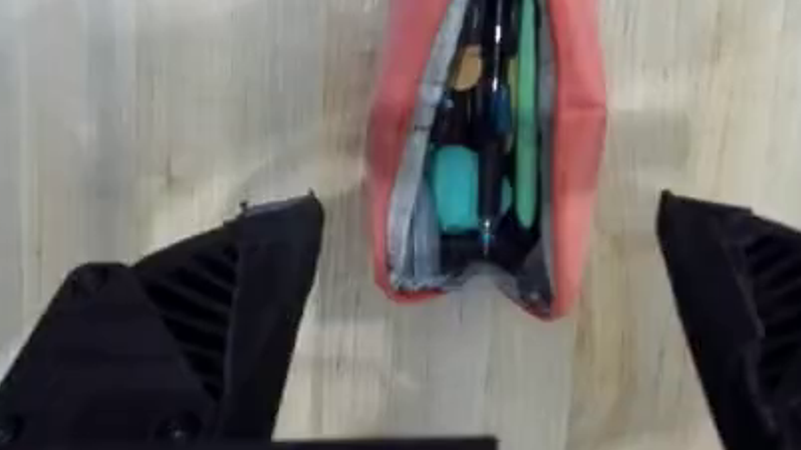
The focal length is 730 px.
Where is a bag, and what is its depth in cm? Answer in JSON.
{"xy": [489, 102], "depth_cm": 33.0}
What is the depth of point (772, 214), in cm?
38.1
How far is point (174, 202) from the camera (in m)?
0.365
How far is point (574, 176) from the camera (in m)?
0.291
